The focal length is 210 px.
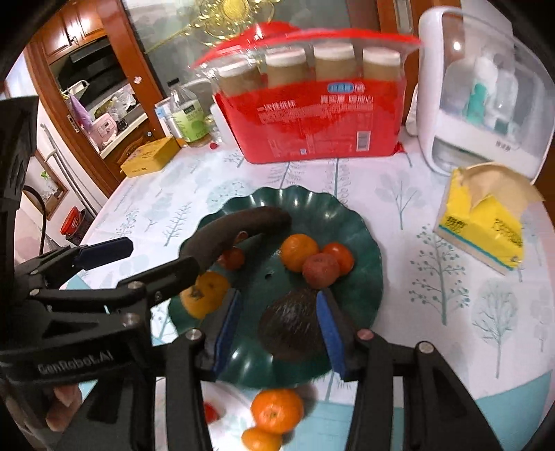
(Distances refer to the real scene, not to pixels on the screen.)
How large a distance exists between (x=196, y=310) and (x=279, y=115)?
0.895 feet

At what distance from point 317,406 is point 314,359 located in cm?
5.1

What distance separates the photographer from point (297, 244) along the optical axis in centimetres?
20.9

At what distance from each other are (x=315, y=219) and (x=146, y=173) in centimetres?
49.7

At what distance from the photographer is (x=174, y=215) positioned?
1.130 feet

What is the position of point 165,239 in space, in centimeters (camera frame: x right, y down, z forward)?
(-18.6, 0.2, 31.4)

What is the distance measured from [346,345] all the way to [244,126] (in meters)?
0.316

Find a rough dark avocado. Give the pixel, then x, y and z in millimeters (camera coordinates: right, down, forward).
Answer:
(291, 324), at (10, 63, 147)

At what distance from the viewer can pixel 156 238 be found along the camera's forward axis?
1.056ft

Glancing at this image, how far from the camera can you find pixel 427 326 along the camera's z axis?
0.164 metres

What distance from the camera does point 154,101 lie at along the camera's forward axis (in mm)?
469

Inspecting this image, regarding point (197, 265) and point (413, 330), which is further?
point (413, 330)

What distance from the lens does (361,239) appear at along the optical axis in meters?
0.216

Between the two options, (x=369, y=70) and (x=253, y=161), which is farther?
(x=253, y=161)

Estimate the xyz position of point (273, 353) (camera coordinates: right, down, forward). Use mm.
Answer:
(-4, 93, 153)

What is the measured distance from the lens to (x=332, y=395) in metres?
0.152

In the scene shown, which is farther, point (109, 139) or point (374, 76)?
point (109, 139)

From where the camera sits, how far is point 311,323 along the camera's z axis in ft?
0.478
